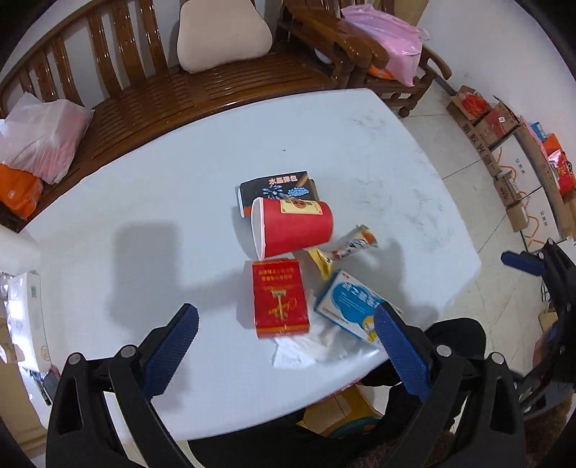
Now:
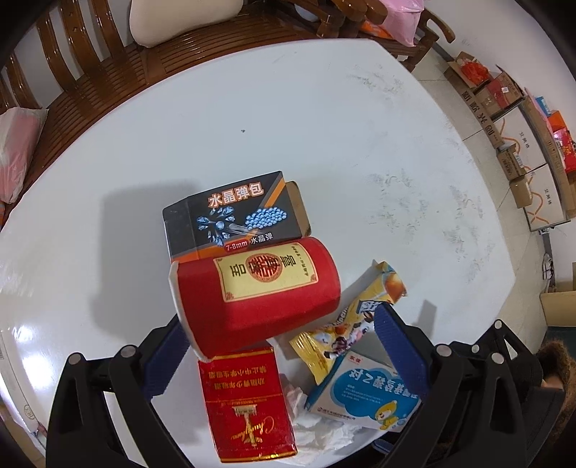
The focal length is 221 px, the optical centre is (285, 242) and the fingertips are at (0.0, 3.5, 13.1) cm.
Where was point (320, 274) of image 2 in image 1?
[323, 211]
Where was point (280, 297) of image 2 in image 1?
[305, 217]
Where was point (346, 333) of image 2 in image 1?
[339, 252]
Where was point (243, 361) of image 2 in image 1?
[280, 265]
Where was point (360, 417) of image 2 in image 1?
[352, 322]
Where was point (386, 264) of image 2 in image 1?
[364, 226]
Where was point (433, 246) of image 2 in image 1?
[398, 223]
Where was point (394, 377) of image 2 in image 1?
[373, 296]
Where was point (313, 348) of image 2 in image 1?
[320, 257]
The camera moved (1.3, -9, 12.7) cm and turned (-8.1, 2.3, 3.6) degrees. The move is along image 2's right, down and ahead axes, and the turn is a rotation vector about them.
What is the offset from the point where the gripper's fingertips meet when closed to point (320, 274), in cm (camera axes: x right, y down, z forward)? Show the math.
In image 1: (323, 211)
Lens distortion: small
Corrected for the turn = (323, 211) rotated by (8.1, -2.3, -3.6) degrees = (312, 176)
Parallax in y = 176 - 274 = -98 px
Pixels from centre = 176 - 242 = -66 px
Depth = (focal length * move down - pixels from centre * move ahead) / parallax = (221 * (-9) - (-66) * 12.7) / (-98) = (-1989 - (-838.2)) / (-98) = -1150.8 / (-98) = 11.7 cm
Right of the camera = (x - centre x) * depth / focal length = (320 - 285) * 11.7 / 221 = 1.9 cm
Down from the camera = (y - centre y) * depth / focal length = (274 - 242) * 11.7 / 221 = 1.7 cm
From the fingertips = (right, down, depth) - fingertips = (1.9, 1.7, 11.7) - (0.0, 3.5, 13.1) = (1.9, -1.8, -1.4) cm
Between the fingers? no
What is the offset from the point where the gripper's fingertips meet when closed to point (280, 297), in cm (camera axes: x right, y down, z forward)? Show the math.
In image 1: (305, 217)
Lens distortion: small
Corrected for the turn = (305, 217) rotated by (8.1, -2.3, -3.6) degrees = (294, 184)
Parallax in y = 184 - 297 = -113 px
Pixels from centre = 184 - 242 = -58 px
Depth = (focal length * move down - pixels from centre * move ahead) / parallax = (221 * (-9) - (-58) * 12.7) / (-113) = (-1989 - (-736.6)) / (-113) = -1252.4 / (-113) = 11.1 cm
Right of the camera = (x - centre x) * depth / focal length = (280 - 285) * 11.1 / 221 = -0.3 cm
Down from the camera = (y - centre y) * depth / focal length = (297 - 242) * 11.1 / 221 = 2.8 cm
From the fingertips = (right, down, depth) - fingertips = (-0.3, 2.8, 11.1) - (0.0, 3.5, 13.1) = (-0.3, -0.7, -2.0) cm
Between the fingers? maybe
